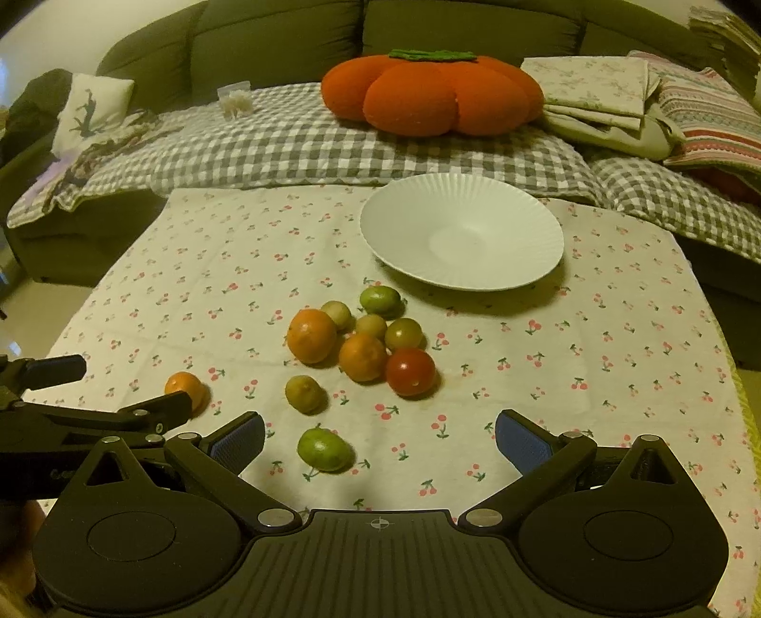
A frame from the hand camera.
If the arm's fingers were set just wide enough for the red tomato @ (410,370), would they be too narrow for the orange pumpkin cushion @ (482,95)? Return JSON.
=> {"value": "yes"}
Would a sticker reading 'bigger of the pair' be misplaced if it went on the red tomato @ (410,370) rather than the orange pumpkin cushion @ (482,95)? Return JSON.
=> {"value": "yes"}
